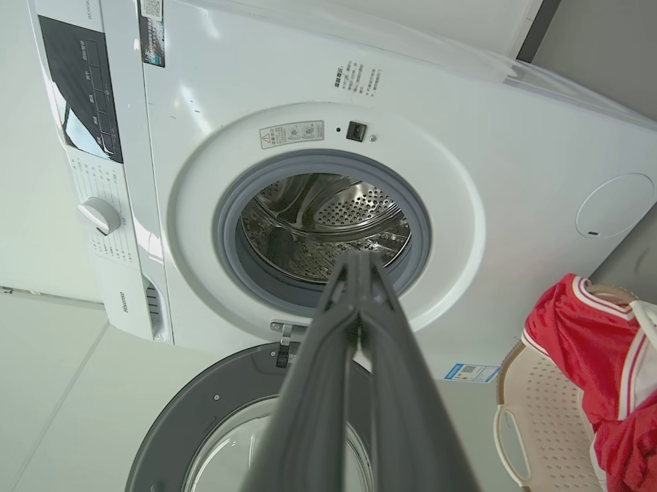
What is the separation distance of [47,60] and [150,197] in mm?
185

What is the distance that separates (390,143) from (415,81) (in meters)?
0.084

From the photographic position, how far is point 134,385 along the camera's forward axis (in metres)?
1.204

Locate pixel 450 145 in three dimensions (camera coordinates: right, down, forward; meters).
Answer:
(0.152, -0.126, 0.410)

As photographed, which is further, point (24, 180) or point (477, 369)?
point (24, 180)

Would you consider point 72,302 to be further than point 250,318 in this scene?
Yes

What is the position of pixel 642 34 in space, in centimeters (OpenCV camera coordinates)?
(56.6, -38.3, 54.2)

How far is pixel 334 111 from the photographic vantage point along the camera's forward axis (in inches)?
16.11

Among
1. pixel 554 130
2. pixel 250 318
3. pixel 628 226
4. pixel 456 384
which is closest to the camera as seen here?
pixel 554 130

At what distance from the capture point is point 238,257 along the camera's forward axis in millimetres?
578

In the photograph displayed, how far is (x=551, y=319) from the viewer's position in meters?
0.454

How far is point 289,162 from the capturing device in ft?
1.497

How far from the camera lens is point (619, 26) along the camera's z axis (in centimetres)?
59.5

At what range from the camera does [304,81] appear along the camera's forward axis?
0.373 m

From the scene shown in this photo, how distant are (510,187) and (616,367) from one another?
0.286 m

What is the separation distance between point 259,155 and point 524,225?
39.5 cm

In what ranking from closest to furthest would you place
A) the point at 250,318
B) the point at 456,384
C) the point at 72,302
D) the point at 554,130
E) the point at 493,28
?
the point at 554,130 < the point at 250,318 < the point at 493,28 < the point at 456,384 < the point at 72,302

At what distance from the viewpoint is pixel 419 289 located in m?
0.601

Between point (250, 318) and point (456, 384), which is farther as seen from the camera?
point (456, 384)

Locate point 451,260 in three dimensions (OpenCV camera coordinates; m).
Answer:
(0.204, 0.024, 0.553)

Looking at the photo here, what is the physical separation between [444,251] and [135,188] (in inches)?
18.29

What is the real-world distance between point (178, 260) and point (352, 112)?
36.1cm

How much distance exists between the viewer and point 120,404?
1.154 m
